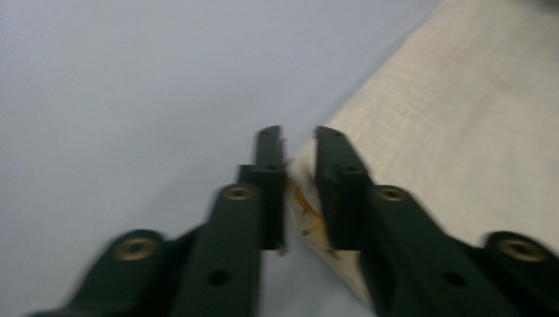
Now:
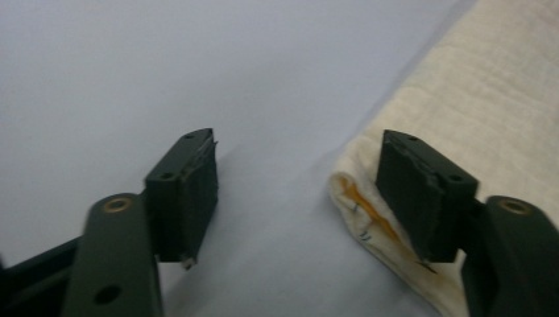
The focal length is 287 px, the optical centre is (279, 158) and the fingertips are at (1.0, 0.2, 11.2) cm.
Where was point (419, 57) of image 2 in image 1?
[358, 86]
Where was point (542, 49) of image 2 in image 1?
[452, 82]
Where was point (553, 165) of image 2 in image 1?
[453, 178]
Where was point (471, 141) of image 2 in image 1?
[400, 152]
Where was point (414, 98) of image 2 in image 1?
[355, 114]
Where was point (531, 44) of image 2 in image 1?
[444, 78]
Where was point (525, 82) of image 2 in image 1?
[440, 107]
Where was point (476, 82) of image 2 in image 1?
[404, 105]
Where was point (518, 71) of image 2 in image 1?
[435, 99]
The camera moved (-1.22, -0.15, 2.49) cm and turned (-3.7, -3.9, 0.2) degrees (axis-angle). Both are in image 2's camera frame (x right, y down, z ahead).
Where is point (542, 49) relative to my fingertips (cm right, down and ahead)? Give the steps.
Match in image 1: (452, 82)
Lens distortion: small
With the camera's turn undone = (452, 82) rotated by (3.7, 3.9, -0.2) degrees = (483, 57)
Disparity in x = 483 - 542 = -59 px
Pixels from centre = 483 - 279 = 204 px
Depth = (focal length * move right - pixels from centre * move ahead) / disparity = (287 * (-1.22) - 204 * 2.49) / (-59) = (-350.14 - 507.96) / (-59) = -858.1 / (-59) = 14.5 cm
Right of the camera = (x - centre x) * depth / focal length = (542 - 279) * 14.5 / 287 = 13.3 cm
Down from the camera = (y - centre y) * depth / focal length = (49 - 158) * 14.5 / 287 = -5.5 cm
Offset = (right, down, depth) - fingertips = (13.3, -5.5, 14.5) - (1.0, 0.2, 11.2) = (12.3, -5.7, 3.3) cm
Is that point where the fingertips would close? no
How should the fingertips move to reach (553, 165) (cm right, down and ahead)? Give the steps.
Match in image 1: (453, 178)
Lens distortion: small
With the camera's turn undone = (453, 178) rotated by (3.7, 3.9, -0.2) degrees = (480, 159)
Disparity in x = 480 - 553 = -73 px
Pixels from centre = 480 - 279 = 201 px
Depth = (focal length * move right - pixels from centre * move ahead) / disparity = (287 * (-1.22) - 201 * 2.49) / (-73) = (-350.14 - 500.49) / (-73) = -850.63 / (-73) = 11.7 cm
Right of the camera = (x - centre x) * depth / focal length = (553 - 279) * 11.7 / 287 = 11.2 cm
Down from the camera = (y - centre y) * depth / focal length = (165 - 158) * 11.7 / 287 = 0.3 cm
Offset = (right, down, depth) - fingertips = (11.2, 0.3, 11.7) - (1.0, 0.2, 11.2) = (10.2, 0.1, 0.5) cm
Is that point where the fingertips would close? no
